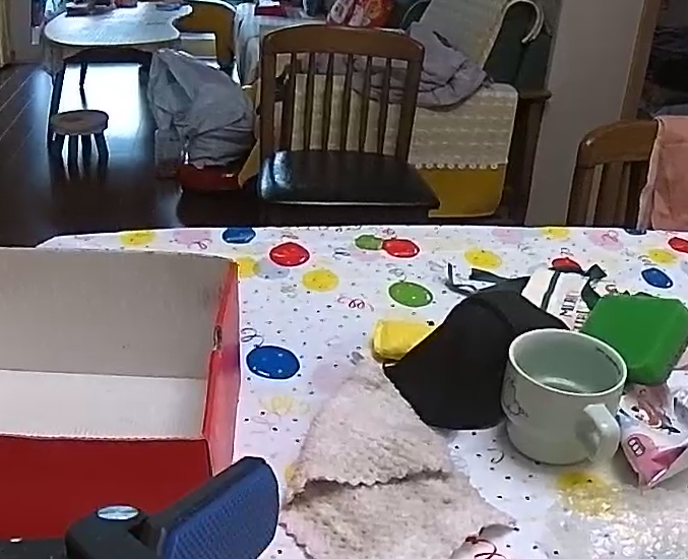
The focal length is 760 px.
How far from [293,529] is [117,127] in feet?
10.867

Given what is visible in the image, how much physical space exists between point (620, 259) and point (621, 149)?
545mm

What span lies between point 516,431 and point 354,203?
127.6 centimetres

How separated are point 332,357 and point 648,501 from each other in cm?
28.5

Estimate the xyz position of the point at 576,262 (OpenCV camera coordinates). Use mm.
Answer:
(259, -19, 825)

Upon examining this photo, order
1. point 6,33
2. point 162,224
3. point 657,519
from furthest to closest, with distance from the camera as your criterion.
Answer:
1. point 6,33
2. point 162,224
3. point 657,519

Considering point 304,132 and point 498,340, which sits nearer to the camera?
point 498,340

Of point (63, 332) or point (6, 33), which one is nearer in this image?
point (63, 332)

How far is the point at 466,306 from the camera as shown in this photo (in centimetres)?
55.4

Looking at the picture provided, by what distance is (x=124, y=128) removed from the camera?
3.485 meters

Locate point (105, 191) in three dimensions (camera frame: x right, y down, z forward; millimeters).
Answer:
(-933, -330, 2834)

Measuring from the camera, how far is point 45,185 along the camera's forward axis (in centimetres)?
284.8

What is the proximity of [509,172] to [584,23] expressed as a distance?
1.762 feet

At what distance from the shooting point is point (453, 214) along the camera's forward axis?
2.285 meters

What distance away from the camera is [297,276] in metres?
0.766

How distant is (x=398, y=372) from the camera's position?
579mm

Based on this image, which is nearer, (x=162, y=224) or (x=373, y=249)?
(x=373, y=249)

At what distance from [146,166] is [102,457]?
2.848 metres

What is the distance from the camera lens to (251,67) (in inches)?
126.92

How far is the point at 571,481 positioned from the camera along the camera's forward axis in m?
0.507

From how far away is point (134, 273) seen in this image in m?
0.562

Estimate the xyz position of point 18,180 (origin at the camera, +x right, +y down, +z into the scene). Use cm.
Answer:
(-134.2, -38.9, 288.9)

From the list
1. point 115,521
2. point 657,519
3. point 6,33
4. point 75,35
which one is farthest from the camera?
point 6,33
